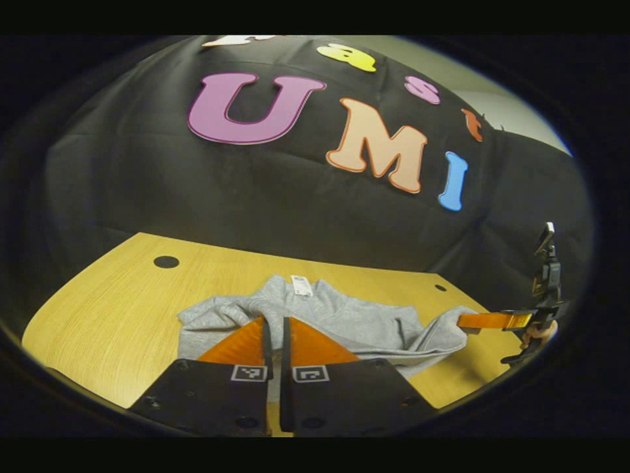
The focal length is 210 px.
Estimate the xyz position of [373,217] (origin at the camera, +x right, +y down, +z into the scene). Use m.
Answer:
(0.182, -0.068, 0.634)

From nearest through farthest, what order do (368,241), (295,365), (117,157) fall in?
(295,365) < (117,157) < (368,241)

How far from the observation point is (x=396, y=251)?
0.697 metres

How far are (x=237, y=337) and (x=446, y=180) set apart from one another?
2.717ft

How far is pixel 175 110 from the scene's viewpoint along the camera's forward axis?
340 mm

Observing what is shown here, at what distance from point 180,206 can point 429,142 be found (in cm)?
82.1

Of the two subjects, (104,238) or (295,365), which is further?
(104,238)

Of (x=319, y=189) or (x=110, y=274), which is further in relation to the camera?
(x=319, y=189)

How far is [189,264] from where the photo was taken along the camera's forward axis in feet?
1.326

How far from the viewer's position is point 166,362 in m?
0.157

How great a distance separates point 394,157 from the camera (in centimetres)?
57.7

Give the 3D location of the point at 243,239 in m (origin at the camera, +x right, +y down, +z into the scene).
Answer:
(-0.197, 0.009, 0.553)

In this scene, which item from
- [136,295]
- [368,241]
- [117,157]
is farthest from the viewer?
[368,241]

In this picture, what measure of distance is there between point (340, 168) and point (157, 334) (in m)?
0.576

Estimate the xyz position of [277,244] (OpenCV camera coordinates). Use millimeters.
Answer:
(-106, 27, 593)

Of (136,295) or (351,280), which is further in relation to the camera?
(351,280)

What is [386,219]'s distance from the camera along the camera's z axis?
2.116 ft

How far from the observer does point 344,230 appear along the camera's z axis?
628 mm

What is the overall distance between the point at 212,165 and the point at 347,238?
45.0 centimetres

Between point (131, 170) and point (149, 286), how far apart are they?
0.375 meters

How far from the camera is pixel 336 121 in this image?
0.487m

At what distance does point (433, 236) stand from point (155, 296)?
2.803 feet

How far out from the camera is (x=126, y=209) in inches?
16.08
